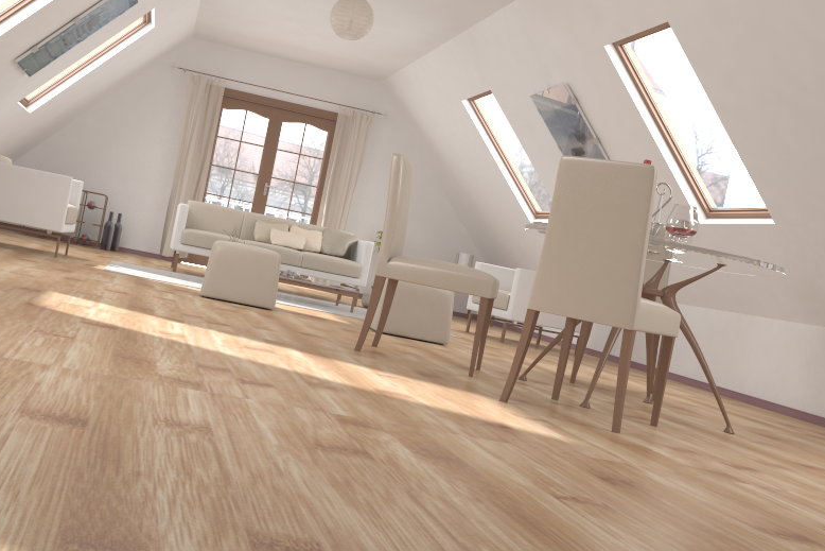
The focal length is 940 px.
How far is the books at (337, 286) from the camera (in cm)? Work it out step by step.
Edge pixels: (320, 283), (354, 287)
Physical span ≈ 29.3 cm
Apparent span = sqrt((354 - 320)^2 + (287 - 283)^2) = 34 px
Depth = focal length * physical span / apparent span = 940 * 29.3 / 34 = 810.1 cm
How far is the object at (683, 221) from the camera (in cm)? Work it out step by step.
Edge pixels: (681, 204), (681, 243)
Physical span ≈ 16.9 cm
Apparent span = 243 - 204 = 39 px
Depth = focal length * physical span / apparent span = 940 * 16.9 / 39 = 407.3 cm
